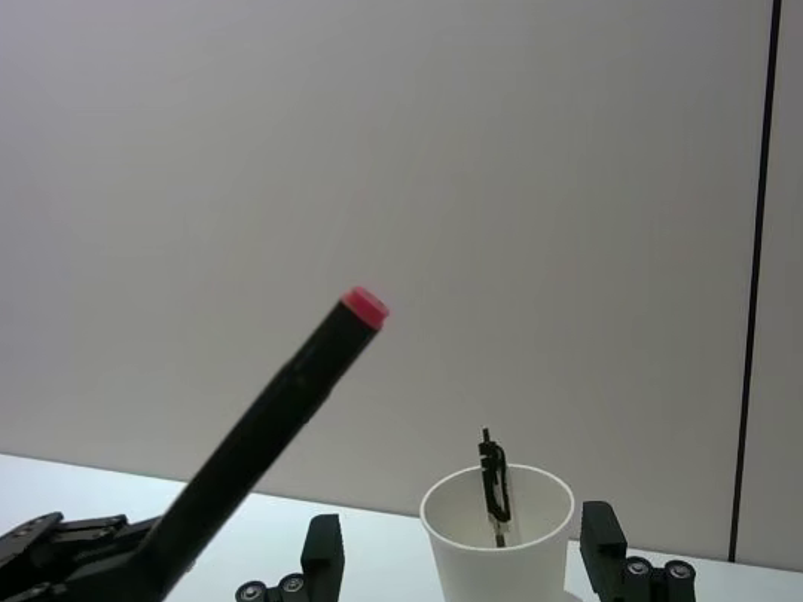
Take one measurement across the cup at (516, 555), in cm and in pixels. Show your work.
Actual span ≈ 7.1 cm
Edges: (432, 551), (564, 558)
Span in the image = √((564 − 432)² + (558 − 551)²) = 132 px
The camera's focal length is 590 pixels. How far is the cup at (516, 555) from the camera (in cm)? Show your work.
Distance = focal length × actual span / span in the image = 590 × 7.1 / 132 = 31.7 cm
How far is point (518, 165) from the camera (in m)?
0.383
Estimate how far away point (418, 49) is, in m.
0.378
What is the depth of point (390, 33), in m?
0.381
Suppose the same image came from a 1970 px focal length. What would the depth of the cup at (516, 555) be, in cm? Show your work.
Distance = focal length × actual span / span in the image = 1970 × 7.1 / 132 = 106.0 cm
